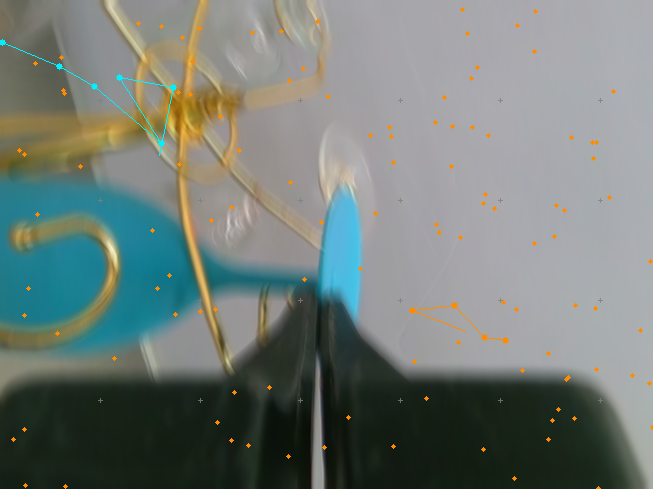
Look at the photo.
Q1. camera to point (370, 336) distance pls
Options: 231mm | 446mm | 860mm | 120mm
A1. 446mm

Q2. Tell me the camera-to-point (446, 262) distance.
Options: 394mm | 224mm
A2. 394mm

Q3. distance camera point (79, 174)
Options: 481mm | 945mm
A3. 481mm

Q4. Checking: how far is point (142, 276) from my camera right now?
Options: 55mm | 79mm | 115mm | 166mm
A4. 166mm

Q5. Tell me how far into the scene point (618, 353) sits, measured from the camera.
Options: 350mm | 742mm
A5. 350mm

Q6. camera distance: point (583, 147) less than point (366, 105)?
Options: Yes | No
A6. Yes

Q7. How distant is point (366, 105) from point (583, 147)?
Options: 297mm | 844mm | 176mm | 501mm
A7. 176mm

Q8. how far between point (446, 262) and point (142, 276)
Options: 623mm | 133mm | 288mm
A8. 288mm

